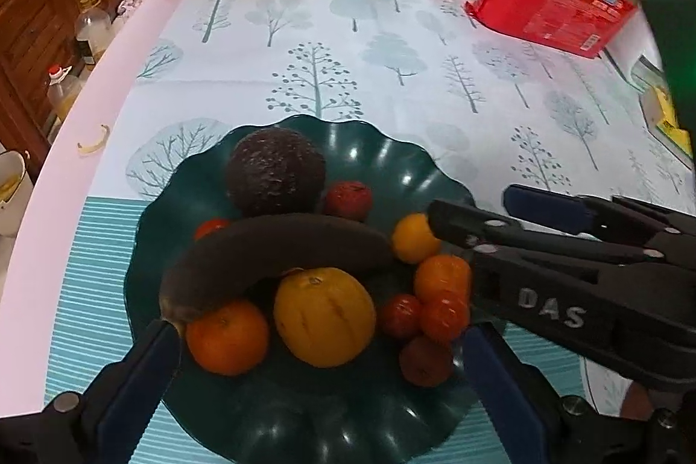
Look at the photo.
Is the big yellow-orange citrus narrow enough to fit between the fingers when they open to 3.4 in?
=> yes
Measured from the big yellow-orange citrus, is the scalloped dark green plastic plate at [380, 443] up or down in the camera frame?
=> down
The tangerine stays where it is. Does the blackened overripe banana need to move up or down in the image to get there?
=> down
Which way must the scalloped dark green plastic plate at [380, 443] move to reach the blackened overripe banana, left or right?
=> left
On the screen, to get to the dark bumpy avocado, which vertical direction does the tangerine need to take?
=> up
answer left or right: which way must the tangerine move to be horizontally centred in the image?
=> right
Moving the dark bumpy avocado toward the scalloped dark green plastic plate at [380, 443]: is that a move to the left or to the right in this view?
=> right
